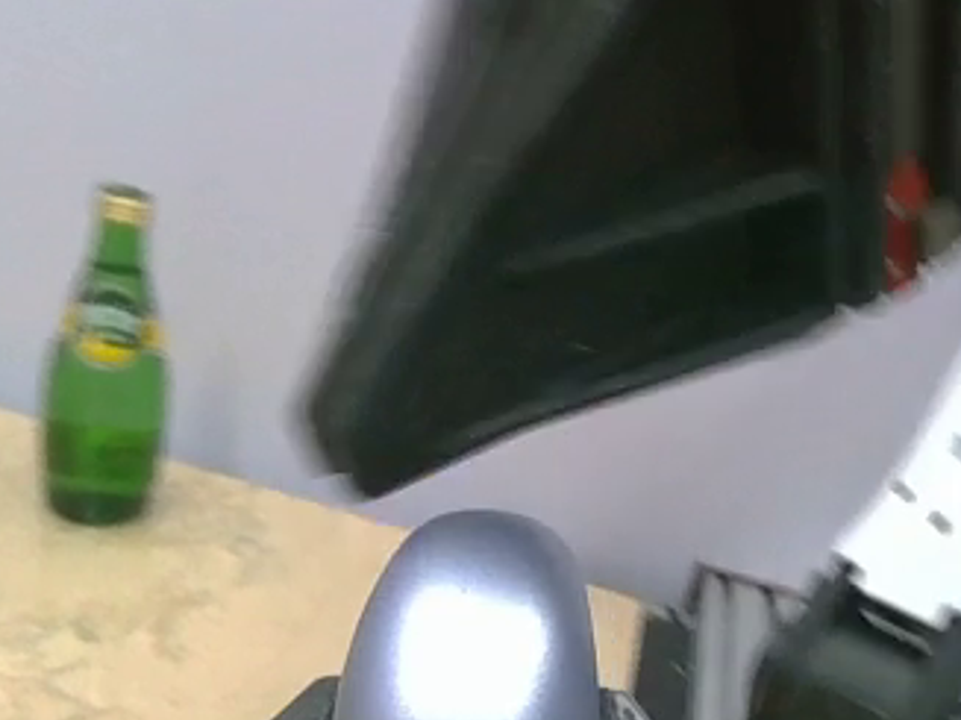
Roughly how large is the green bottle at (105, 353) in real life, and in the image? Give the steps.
Real size ≈ 18.6 cm
Endpoints: (105, 186), (105, 521)
Size in pixels = 521 − 186 = 335 px
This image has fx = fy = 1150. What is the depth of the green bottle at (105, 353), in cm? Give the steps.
Depth = focal length × real size ÷ size in pixels = 1150 × 18.6 ÷ 335 = 63.9 cm
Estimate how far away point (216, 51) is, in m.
0.692
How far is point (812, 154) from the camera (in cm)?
15.5
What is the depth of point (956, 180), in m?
0.159
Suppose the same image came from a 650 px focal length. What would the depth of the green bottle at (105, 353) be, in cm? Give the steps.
Depth = focal length × real size ÷ size in pixels = 650 × 18.6 ÷ 335 = 36.1 cm
